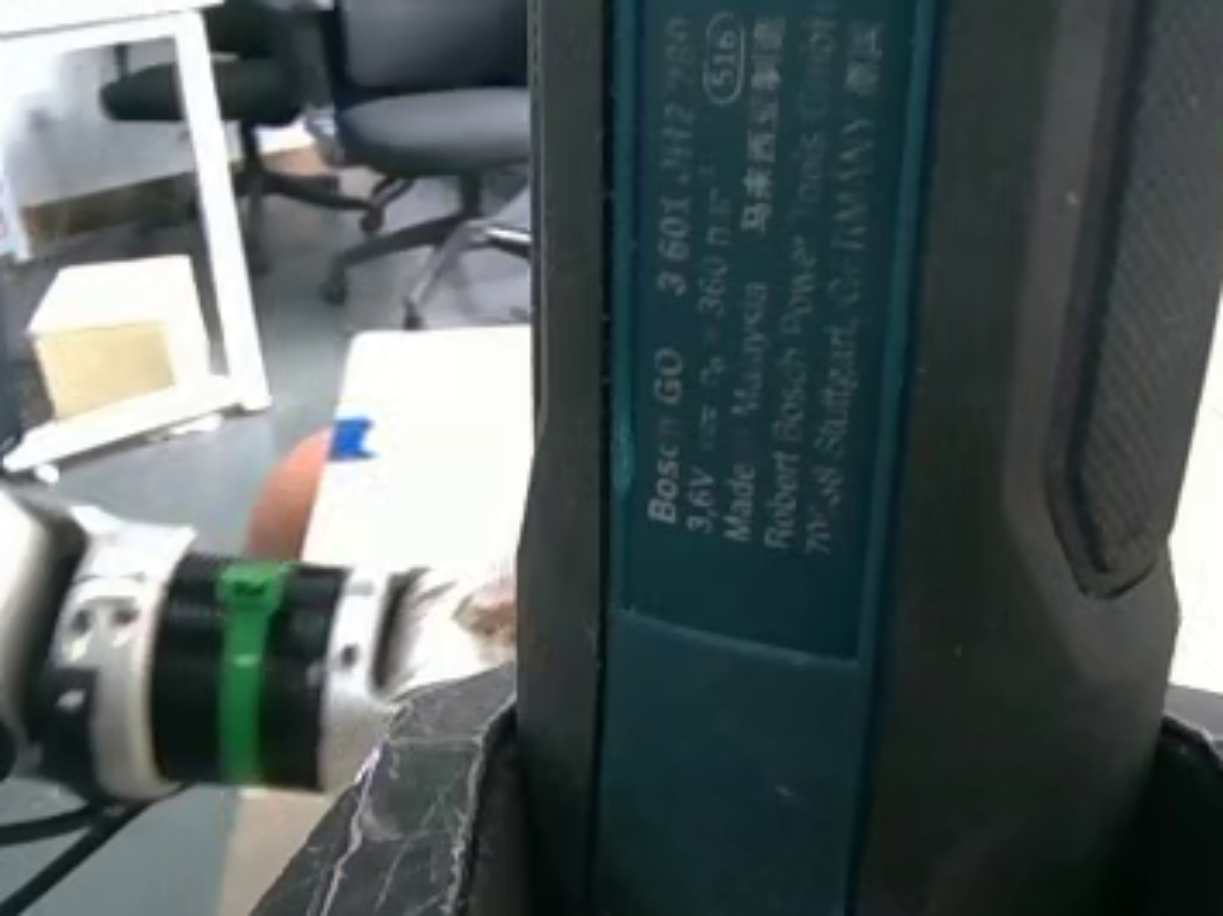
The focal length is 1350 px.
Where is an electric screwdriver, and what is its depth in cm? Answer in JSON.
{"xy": [907, 8], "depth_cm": 5.6}
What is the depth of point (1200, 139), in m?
0.061
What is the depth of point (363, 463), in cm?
58.5
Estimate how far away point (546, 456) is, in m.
0.068
